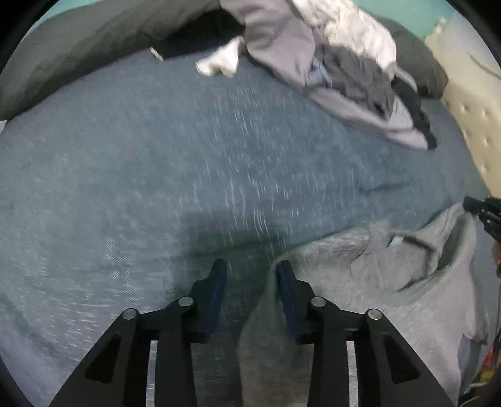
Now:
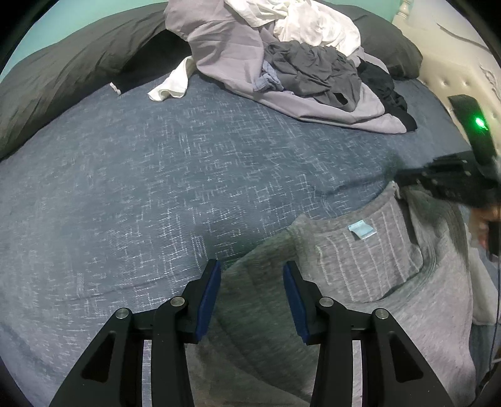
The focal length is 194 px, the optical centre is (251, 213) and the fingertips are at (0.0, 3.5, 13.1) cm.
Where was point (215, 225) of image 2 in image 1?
[278, 202]
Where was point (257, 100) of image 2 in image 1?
[306, 93]
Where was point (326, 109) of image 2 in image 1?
[366, 115]
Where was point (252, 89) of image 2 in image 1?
[303, 82]
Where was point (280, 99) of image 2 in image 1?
[328, 97]
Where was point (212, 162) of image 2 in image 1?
[269, 142]
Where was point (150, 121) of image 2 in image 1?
[201, 92]
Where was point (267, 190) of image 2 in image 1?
[323, 177]
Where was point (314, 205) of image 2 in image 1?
[356, 199]
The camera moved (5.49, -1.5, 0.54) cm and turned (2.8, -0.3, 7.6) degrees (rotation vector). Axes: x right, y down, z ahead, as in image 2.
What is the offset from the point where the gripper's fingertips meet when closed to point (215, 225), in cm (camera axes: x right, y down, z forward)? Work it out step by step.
In image 1: (278, 202)
Lens distortion: small
Corrected for the turn = (278, 202) rotated by (-2.8, 0.3, -7.6) degrees = (278, 208)
Shift in x = 278 − 215 = 63 px
Pixels from centre = 278 − 251 = 27 px
Depth = (focal length × move right − pixels from centre × move ahead) ÷ shift = (194 × 5.49 − 27 × 0.54) ÷ 63 = (1065.06 − 14.58) ÷ 63 = 1050.48 ÷ 63 = 16.7 cm
Right of the camera = (x − centre x) × depth ÷ focal length = (215 − 251) × 16.7 ÷ 194 = -3.1 cm
Down from the camera = (y − centre y) × depth ÷ focal length = (225 − 213) × 16.7 ÷ 194 = 1.0 cm
From the fingertips = (right, down, depth) − fingertips = (-3.1, 1.0, 16.7) − (0.0, 3.5, 13.1) = (-3.1, -2.5, 3.6) cm
Between the fingers? no
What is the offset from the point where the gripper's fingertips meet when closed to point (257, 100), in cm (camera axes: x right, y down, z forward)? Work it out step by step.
In image 1: (306, 93)
Lens distortion: too large to triangulate
Estimated depth ≈ 26.3 cm
Right of the camera ≈ 0.9 cm
Down from the camera ≈ -17.5 cm
From the fingertips = (right, down, depth) − fingertips = (0.9, -17.5, 26.3) − (0.0, 3.5, 13.1) = (0.9, -21.0, 13.2) cm
Between the fingers? no
